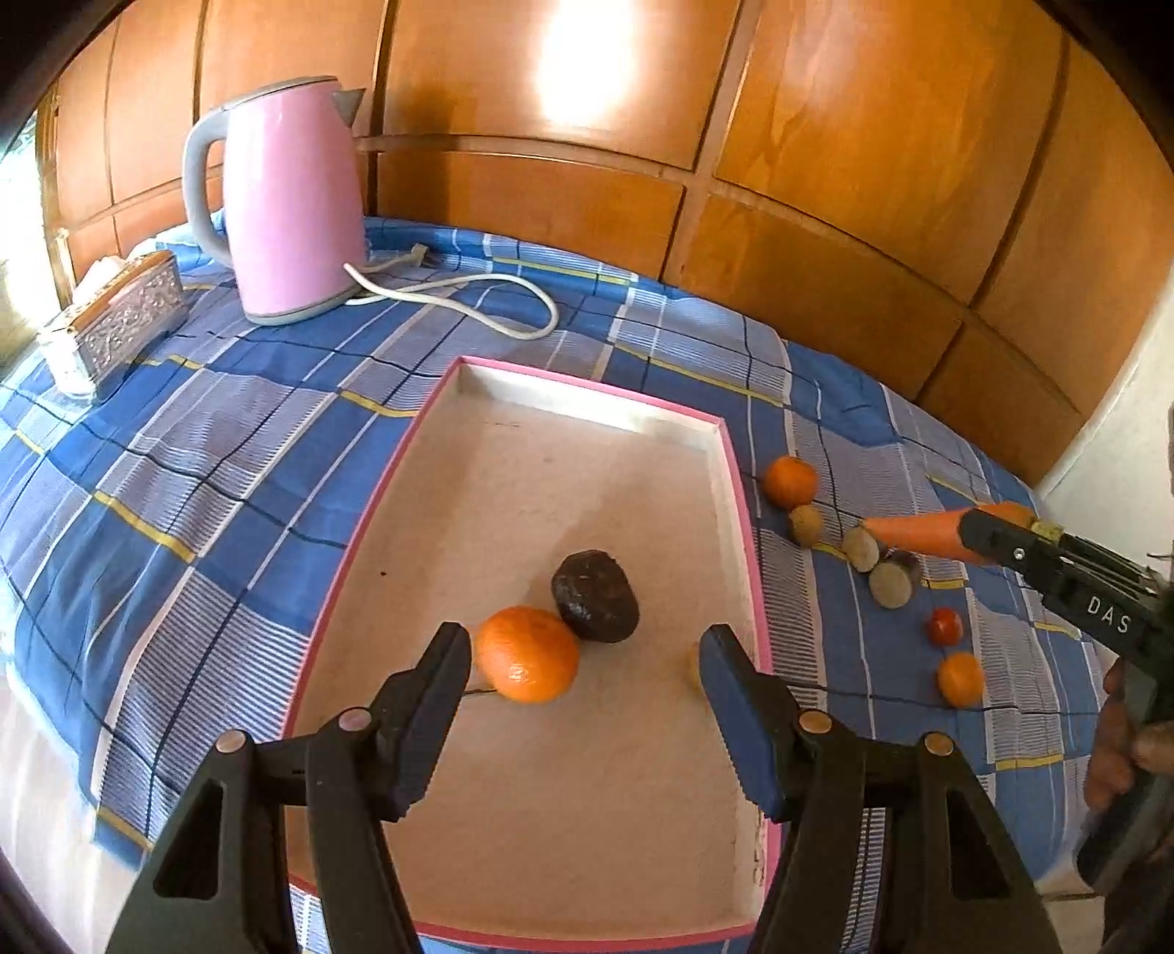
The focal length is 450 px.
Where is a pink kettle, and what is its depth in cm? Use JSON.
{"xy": [291, 177], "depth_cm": 23.8}
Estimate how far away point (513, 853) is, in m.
0.13
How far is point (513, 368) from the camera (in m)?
0.28
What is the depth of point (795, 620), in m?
0.23
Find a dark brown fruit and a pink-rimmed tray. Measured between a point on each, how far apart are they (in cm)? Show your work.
Dark brown fruit: at (596, 604), depth ≈ 18.5 cm
Pink-rimmed tray: at (593, 820), depth ≈ 14.8 cm
Gap in the image plane ≈ 8.3 cm
Depth gap = 18.5 - 14.8 = 3.7 cm
Distance = √(gap in the image plane² + depth gap²) = √(8.3² + 3.7²) = 9.1 cm
